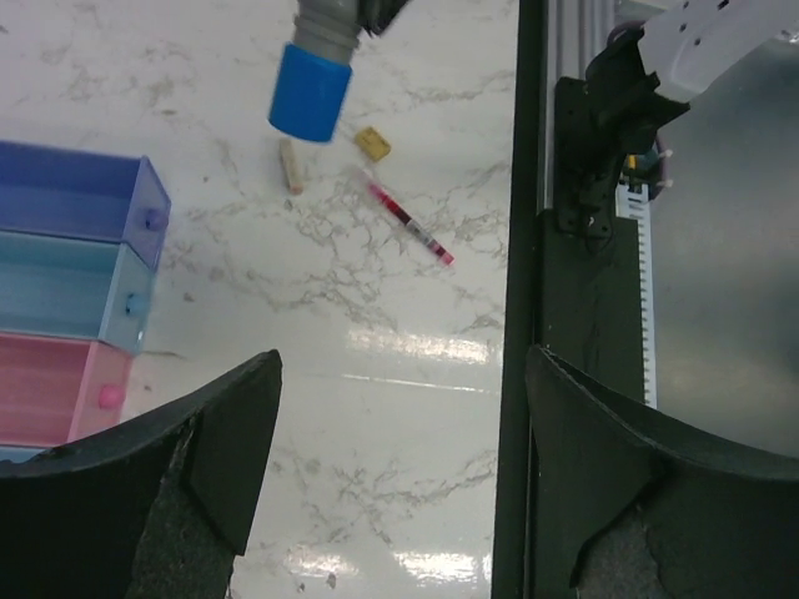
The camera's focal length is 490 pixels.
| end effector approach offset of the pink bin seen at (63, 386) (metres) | 0.120 |
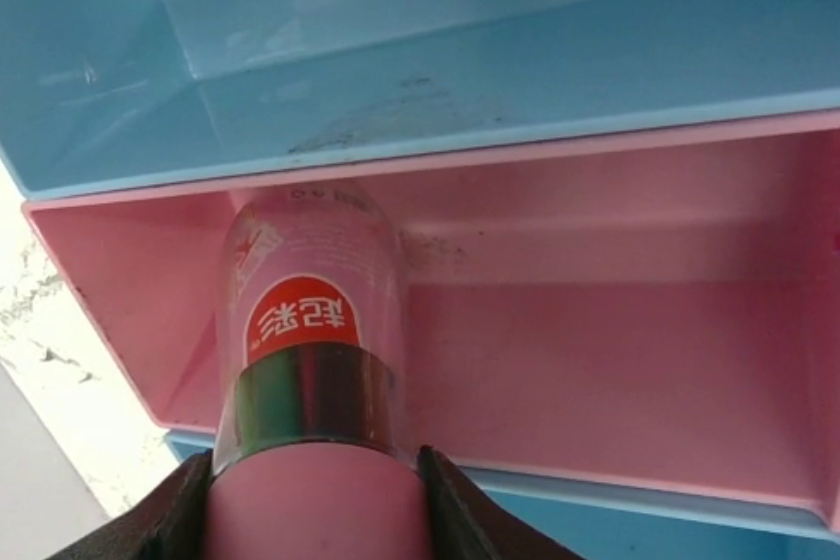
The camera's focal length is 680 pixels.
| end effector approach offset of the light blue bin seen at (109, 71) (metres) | 0.084 |
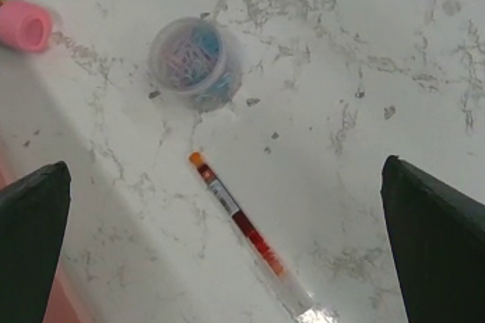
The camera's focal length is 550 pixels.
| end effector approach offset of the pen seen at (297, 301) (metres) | 0.057 |
